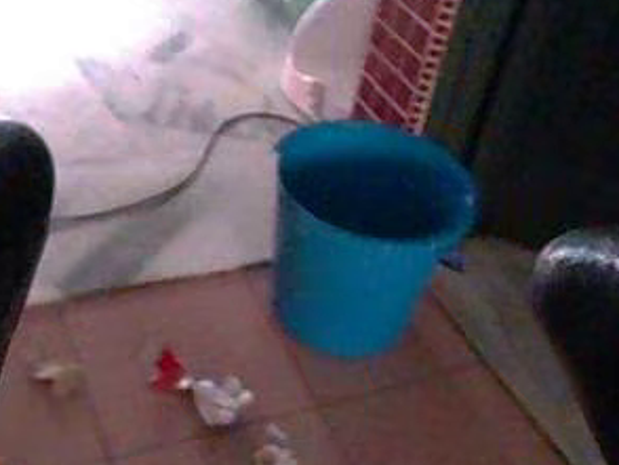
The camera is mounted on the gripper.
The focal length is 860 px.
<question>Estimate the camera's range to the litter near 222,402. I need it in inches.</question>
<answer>~42.5 in</answer>
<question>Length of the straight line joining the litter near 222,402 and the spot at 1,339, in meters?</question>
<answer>~1.017 m</answer>
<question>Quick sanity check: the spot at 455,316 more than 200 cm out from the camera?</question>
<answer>Nope</answer>
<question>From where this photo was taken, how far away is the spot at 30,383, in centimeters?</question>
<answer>~108.0 cm</answer>
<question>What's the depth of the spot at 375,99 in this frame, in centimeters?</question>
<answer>~142.7 cm</answer>
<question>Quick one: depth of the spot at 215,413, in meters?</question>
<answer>~1.071 m</answer>
